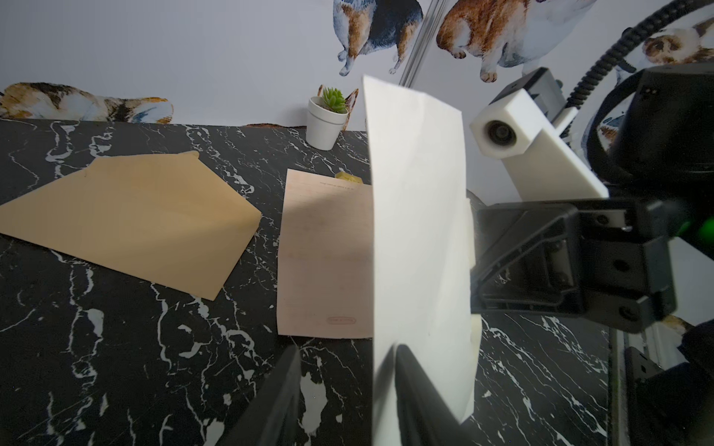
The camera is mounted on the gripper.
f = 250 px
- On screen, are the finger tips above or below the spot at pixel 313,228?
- below
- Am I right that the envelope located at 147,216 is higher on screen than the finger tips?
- yes
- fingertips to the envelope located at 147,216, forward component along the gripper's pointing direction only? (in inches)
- 7.5 in
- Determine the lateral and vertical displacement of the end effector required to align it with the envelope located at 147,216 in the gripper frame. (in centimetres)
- left by 22.9 cm and down by 3.9 cm
